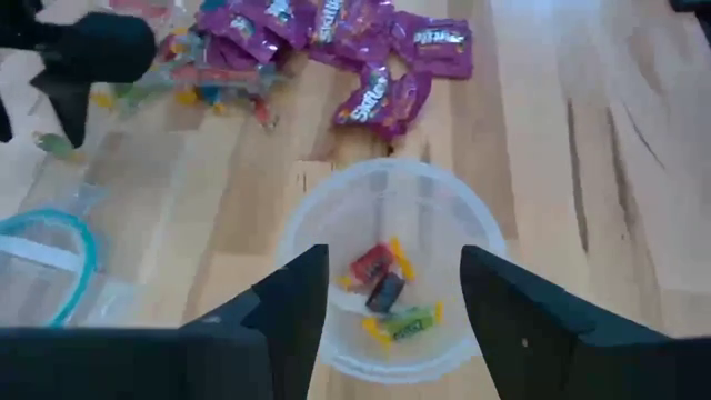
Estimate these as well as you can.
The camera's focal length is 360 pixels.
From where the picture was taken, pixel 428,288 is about 23.4cm away.
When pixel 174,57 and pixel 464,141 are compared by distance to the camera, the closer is pixel 464,141.
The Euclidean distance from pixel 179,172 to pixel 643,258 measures 34.4cm.
